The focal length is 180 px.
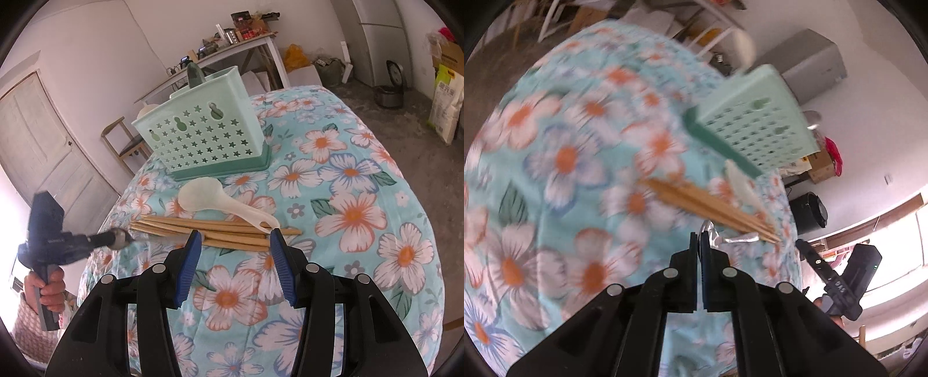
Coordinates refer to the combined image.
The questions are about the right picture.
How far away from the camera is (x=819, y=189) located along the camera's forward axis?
1564 mm

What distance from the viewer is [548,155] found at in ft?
0.289

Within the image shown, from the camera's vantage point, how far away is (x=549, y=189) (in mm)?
86

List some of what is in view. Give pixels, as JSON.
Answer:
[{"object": "metal spoon", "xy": [748, 237]}]

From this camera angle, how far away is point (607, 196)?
117 mm

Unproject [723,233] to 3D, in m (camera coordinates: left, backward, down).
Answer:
(-0.030, -0.194, 0.043)

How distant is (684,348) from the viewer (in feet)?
0.354

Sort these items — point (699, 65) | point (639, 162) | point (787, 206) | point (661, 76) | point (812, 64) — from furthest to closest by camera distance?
point (812, 64) → point (787, 206) → point (699, 65) → point (661, 76) → point (639, 162)

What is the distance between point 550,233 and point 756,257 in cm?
23.8

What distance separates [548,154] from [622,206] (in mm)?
69

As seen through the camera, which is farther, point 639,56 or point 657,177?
point 639,56

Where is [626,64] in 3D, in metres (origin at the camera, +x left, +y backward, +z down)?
(0.091, -0.173, -0.171)

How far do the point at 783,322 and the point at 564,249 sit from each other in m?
0.121

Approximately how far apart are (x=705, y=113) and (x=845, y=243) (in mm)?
2645

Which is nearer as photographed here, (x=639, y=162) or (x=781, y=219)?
(x=639, y=162)

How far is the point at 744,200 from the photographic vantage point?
256 millimetres

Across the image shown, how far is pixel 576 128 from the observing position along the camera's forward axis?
0.108m

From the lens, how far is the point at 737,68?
5.959 feet
